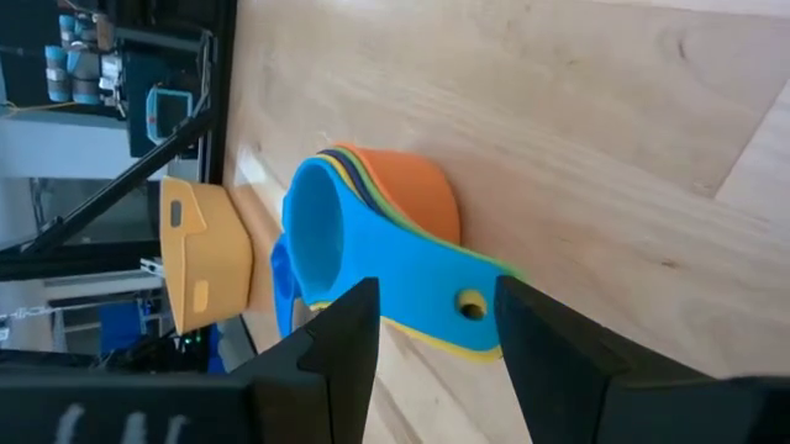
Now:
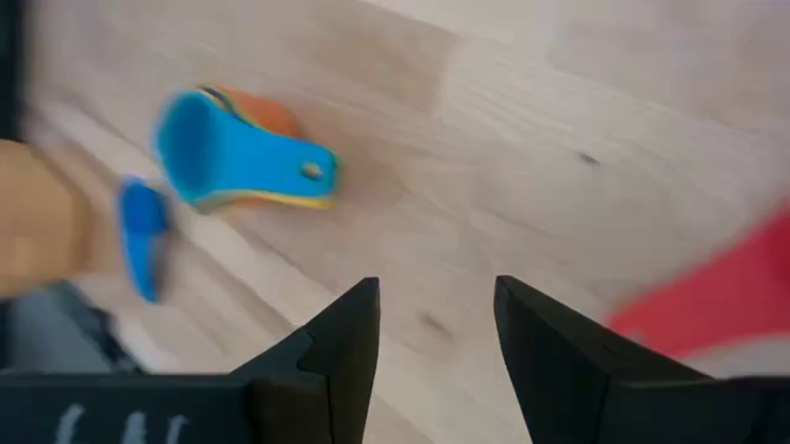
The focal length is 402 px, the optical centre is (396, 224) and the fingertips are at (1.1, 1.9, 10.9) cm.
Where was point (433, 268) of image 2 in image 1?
out of view
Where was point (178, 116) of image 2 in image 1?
[302, 188]
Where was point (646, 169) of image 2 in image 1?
out of view
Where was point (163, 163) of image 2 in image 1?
[289, 242]
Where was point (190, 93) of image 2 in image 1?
[315, 161]
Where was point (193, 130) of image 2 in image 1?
[318, 206]
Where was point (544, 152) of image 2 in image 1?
out of view
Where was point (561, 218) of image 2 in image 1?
out of view
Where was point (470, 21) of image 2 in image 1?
out of view
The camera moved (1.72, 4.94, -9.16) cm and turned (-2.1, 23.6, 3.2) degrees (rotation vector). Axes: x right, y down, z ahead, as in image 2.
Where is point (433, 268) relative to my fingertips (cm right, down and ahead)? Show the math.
Match in image 1: out of view, so can't triangulate
Depth: about 24.6 cm
Right of the camera = (x - centre x) * depth / focal length = (433 - 396) * 24.6 / 402 = 2.3 cm
Down from the camera = (y - centre y) * depth / focal length = (268 - 224) * 24.6 / 402 = 2.7 cm
From the fingertips = (right, down, depth) - fingertips = (2.3, 2.7, 24.6) - (1.1, 1.9, 10.9) = (1.2, 0.8, 13.7) cm
Between the fingers? no
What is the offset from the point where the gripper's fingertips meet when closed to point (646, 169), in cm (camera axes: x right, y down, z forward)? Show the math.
Match in image 1: out of view, so can't triangulate
Depth: about 18.5 cm
Right of the camera = (x - centre x) * depth / focal length = (646 - 396) * 18.5 / 402 = 11.5 cm
Down from the camera = (y - centre y) * depth / focal length = (169 - 224) * 18.5 / 402 = -2.5 cm
From the fingertips = (right, down, depth) - fingertips = (11.5, -2.5, 18.5) - (1.1, 1.9, 10.9) = (10.4, -4.4, 7.6) cm
Between the fingers? no
